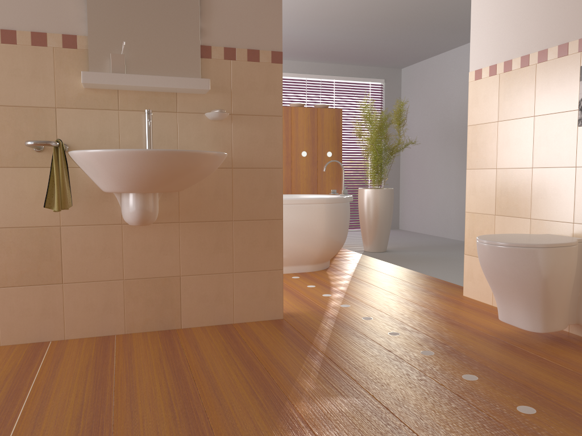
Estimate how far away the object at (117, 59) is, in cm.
226.2
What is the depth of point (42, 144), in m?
2.093
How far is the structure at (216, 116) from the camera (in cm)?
245.2
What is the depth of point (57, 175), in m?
2.095
